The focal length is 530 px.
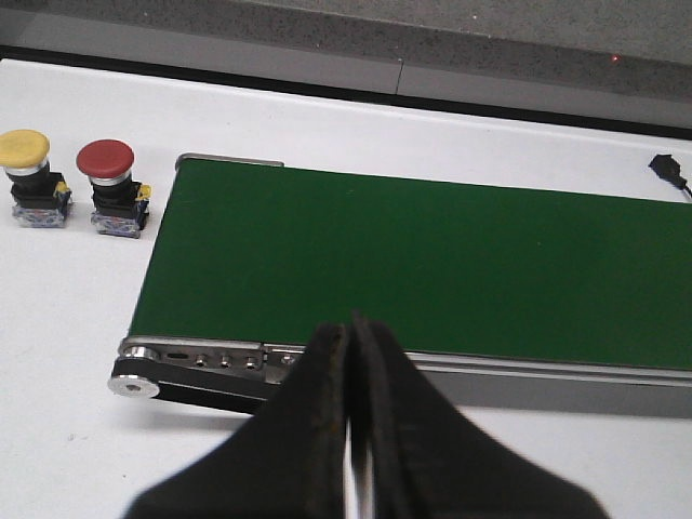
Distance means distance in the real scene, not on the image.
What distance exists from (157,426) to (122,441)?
0.021 metres

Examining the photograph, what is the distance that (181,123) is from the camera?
0.524 m

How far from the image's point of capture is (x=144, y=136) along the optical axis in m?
0.505

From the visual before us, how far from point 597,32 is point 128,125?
477 mm

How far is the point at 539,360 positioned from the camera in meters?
0.327

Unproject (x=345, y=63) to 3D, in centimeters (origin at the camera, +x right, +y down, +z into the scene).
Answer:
(-0.1, -17.9, 55.2)

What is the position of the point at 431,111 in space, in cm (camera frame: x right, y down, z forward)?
(9.4, -13.6, 58.7)

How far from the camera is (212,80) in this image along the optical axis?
573 mm

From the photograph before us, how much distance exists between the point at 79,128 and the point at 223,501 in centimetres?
52.1

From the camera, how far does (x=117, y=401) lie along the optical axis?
0.347 meters

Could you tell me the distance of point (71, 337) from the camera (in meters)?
0.370

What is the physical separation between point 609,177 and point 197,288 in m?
0.436

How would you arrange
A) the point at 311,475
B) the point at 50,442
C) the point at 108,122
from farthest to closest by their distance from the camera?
the point at 108,122 → the point at 50,442 → the point at 311,475

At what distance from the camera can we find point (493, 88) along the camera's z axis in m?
0.570

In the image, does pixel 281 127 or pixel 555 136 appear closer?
pixel 281 127

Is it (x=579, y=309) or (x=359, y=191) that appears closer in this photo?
(x=579, y=309)

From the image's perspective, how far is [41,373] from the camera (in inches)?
13.85

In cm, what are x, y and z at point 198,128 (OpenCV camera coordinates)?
(-14.6, -10.5, 52.3)

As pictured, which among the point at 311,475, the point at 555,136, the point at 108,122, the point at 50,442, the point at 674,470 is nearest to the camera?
the point at 311,475

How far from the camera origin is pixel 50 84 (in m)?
0.535

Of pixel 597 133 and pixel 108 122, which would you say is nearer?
pixel 108 122

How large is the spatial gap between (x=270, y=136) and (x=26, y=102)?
0.235 meters

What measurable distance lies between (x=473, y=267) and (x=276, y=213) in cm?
14.3
